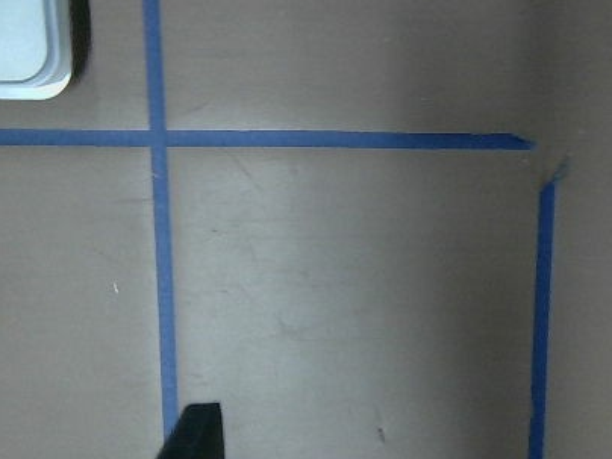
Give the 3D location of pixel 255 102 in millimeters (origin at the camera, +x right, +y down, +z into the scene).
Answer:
(-31, -77, 426)

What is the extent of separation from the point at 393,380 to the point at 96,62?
0.885 ft

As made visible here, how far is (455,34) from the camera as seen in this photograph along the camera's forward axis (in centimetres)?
41.1

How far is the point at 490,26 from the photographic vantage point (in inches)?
16.09

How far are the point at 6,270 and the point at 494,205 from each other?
30.6cm

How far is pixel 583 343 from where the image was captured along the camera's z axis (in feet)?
1.454

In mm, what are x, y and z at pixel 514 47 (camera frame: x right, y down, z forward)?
(125, -109, 410)

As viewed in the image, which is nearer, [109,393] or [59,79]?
[59,79]

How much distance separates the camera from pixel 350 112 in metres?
0.424

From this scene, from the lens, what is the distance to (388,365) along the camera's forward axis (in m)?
0.454

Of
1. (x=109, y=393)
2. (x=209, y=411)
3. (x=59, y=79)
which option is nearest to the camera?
(x=209, y=411)

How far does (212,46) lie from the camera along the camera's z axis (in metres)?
0.421

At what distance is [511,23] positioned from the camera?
40.8 centimetres

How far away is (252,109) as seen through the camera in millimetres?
427

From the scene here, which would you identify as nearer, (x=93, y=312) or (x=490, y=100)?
(x=490, y=100)

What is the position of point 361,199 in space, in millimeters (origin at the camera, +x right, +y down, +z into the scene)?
(34, -19, 434)

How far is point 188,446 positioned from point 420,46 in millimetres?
331

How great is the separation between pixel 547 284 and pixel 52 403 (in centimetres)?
32.6

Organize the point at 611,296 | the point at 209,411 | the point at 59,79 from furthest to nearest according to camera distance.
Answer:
the point at 611,296 > the point at 59,79 > the point at 209,411

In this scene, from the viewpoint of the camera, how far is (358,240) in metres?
0.439

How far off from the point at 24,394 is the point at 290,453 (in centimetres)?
17.4

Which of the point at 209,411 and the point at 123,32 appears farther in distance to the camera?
the point at 123,32

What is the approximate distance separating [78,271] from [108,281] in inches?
0.76
